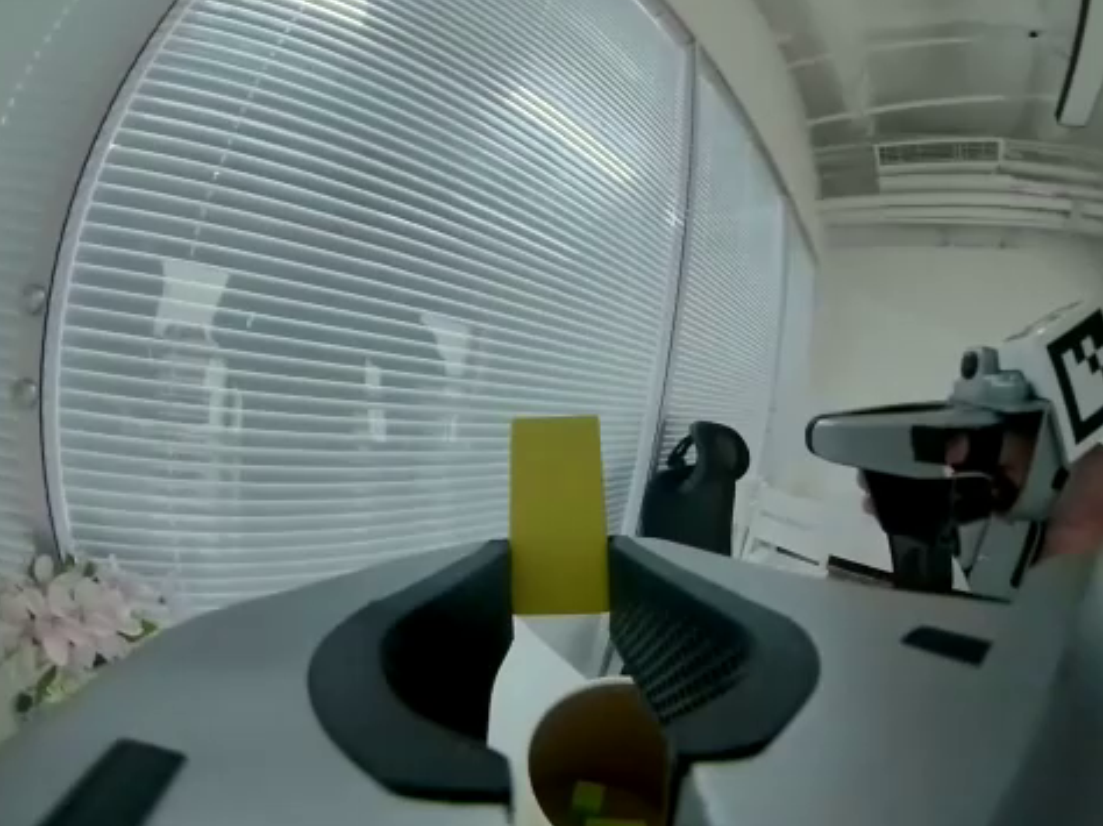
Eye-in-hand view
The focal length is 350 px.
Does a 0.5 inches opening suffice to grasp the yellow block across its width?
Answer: no
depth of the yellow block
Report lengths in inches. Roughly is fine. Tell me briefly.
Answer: The yellow block has a depth from the camera of 4 inches.
